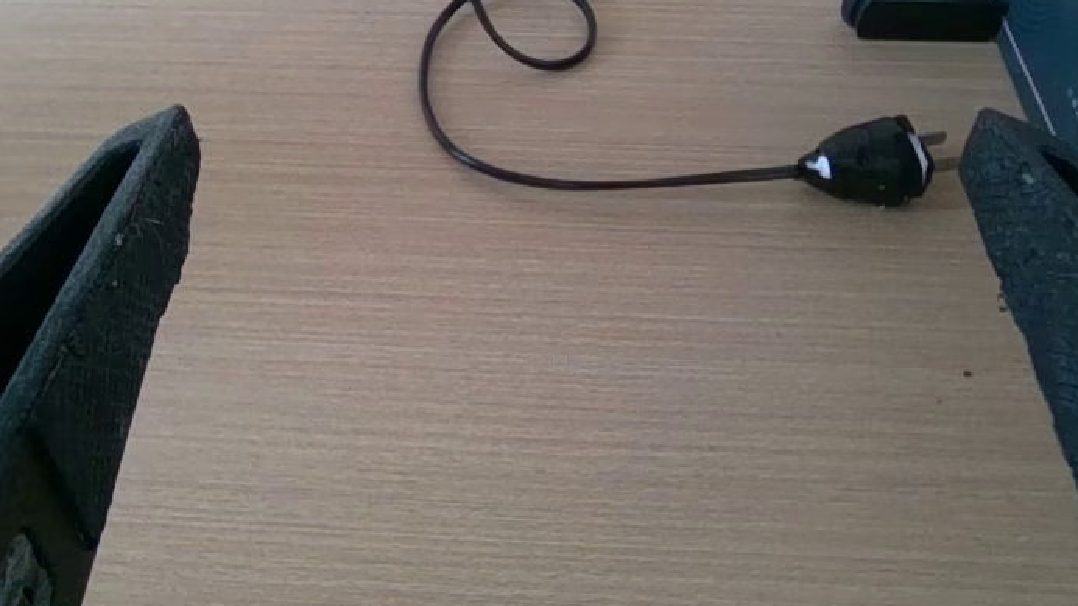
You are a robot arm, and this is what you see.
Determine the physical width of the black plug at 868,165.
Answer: 1.6 inches.
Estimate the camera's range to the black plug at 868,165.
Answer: 13.6 inches.
